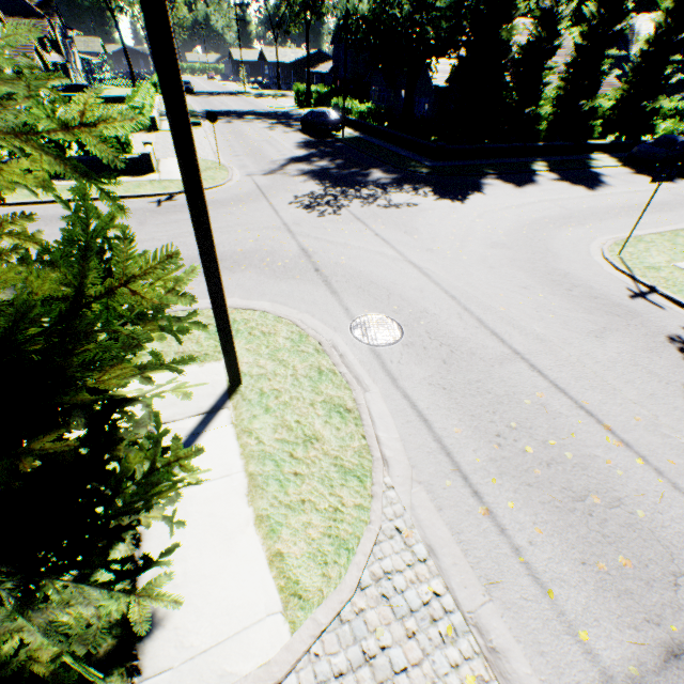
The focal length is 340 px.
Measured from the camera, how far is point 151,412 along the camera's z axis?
2.48 m

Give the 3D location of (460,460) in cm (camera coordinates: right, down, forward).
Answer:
(169, 169, 489)

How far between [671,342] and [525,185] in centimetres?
1302

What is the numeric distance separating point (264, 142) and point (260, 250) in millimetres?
17814

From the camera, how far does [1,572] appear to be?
2.07 metres

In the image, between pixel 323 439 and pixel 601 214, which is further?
pixel 601 214

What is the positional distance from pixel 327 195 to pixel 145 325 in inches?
535

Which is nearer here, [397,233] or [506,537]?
[506,537]

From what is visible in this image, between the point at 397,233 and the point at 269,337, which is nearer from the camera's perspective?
the point at 269,337

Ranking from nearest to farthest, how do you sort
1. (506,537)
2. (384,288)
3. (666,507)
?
(506,537), (666,507), (384,288)

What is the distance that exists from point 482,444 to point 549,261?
25.4 ft

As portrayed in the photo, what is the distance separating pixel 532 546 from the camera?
4027mm

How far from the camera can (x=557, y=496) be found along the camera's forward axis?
453 cm

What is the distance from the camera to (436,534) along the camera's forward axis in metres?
4.09

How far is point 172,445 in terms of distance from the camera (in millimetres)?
2230

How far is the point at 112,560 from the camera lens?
232 cm

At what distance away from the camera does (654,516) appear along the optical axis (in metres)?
4.37

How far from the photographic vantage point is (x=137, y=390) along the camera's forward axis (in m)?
2.74

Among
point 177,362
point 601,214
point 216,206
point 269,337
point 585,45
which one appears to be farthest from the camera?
point 585,45

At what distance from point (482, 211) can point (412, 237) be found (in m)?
4.55

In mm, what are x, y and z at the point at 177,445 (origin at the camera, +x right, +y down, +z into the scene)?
(-1066, 670, 2223)

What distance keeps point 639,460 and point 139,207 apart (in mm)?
15511

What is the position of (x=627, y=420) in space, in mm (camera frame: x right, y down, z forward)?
(4676, 1285, 5594)
